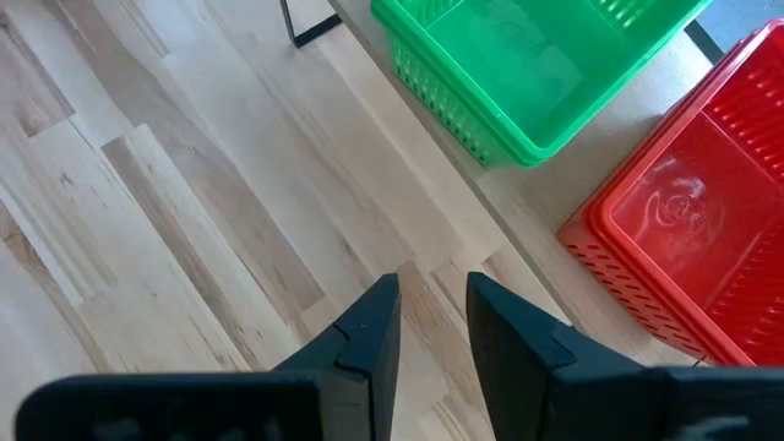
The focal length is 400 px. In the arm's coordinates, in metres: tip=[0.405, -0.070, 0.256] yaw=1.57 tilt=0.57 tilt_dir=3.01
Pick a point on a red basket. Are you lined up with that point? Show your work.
Red basket: at (674, 234)
Spot straight below the gripper: (386, 301)
Gap right in the picture ≈ 0.167 m
Gap up in the picture ≈ 0.038 m
Picture right, in the arm's axes = (cos(yaw), sin(yaw)) = (cos(1.57), sin(1.57)) = (0.001, 1.000)
Picture up, in the arm's axes = (-sin(yaw), cos(yaw)) = (-1.000, 0.001)
Move = gap right × picture right + gap up × picture up = 0.167 × (0.001, 1.000) + 0.038 × (-1.000, 0.001) = (-0.038, 0.167) m
Target = tip + move = (0.405, -0.070) + (-0.038, 0.167) = (0.367, 0.097) m
Length of the move = √((-0.038)² + 0.167²) = 0.171 m
Lined up (within 0.02 m)? 0.171 ≥ 0.02, so no
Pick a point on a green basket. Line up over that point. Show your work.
Green basket: at (516, 66)
Spot straight below the gripper: (386, 301)
Gap right in the picture ≈ 0.074 m
Gap up in the picture ≈ 0.146 m
Picture right, in the arm's axes = (cos(yaw), sin(yaw)) = (cos(1.57), sin(1.57)) = (0.001, 1.000)
Picture up, in the arm's axes = (-sin(yaw), cos(yaw)) = (-1.000, 0.001)
Move = gap right × picture right + gap up × picture up = 0.074 × (0.001, 1.000) + 0.146 × (-1.000, 0.001) = (-0.146, 0.074) m
Target = tip + move = (0.405, -0.070) + (-0.146, 0.074) = (0.259, 0.004) m
Length of the move = √((-0.146)² + 0.074²) = 0.164 m
Lined up before the move (within 0.02 m)? 0.164 ≥ 0.02, so no
